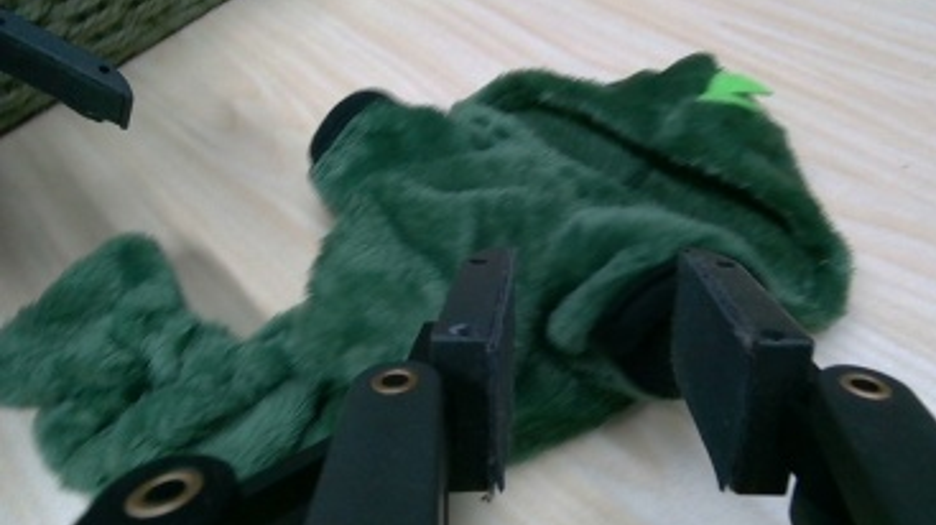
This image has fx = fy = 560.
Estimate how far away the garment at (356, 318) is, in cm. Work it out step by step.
Physical size: about 25.5 cm
Edges: (42, 455), (784, 134)
Apparent size = sqrt((784 - 42)^2 + (455 - 134)^2) = 808 px
Distance = focal length * physical size / apparent size = 560 * 25.5 / 808 = 17.7 cm
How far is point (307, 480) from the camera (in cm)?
6.4
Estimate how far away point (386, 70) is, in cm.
26.9
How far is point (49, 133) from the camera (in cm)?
27.3
